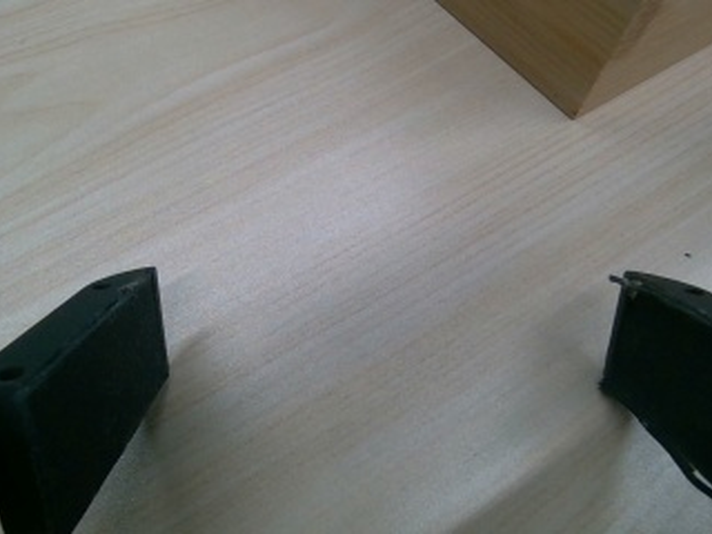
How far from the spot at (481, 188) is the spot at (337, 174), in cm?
About 3.6 cm, straight-line.
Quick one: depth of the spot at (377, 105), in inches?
About 5.2 in from the camera.
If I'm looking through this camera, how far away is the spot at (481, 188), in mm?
It's 120 mm away.
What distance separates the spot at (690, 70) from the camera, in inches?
Depth: 5.5 in.
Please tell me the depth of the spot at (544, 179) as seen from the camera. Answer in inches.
Approximately 4.8 in.
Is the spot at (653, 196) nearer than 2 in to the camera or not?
No.
